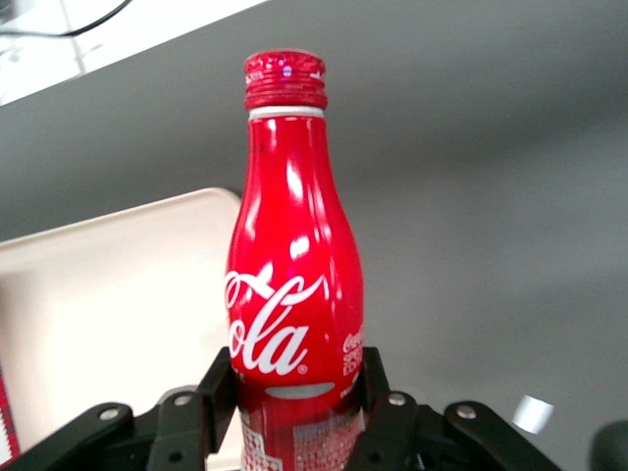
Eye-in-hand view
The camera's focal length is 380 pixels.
(1) how far between the tray at x=119, y=295 and the surface at x=92, y=340
(in m) A rough figure will do. Answer in JSON.
Solution: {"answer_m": 0.06}
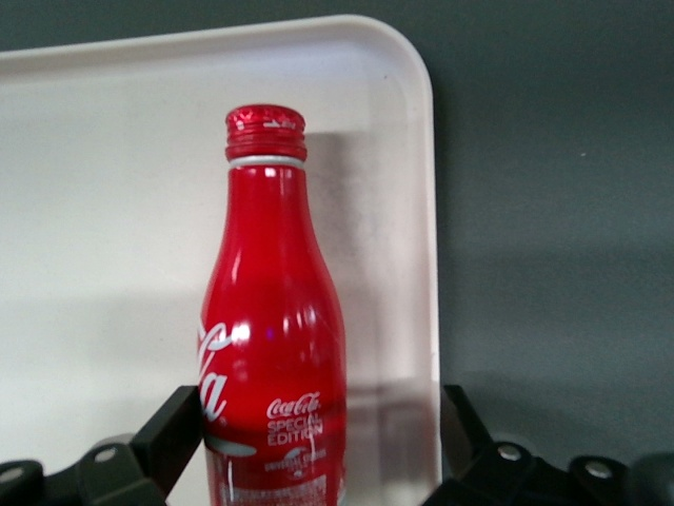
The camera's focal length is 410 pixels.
(2) how far between the surface at x=376, y=94 and the red bottle at x=272, y=349
(in m) A rough figure will do. Answer in JSON.
Solution: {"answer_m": 0.11}
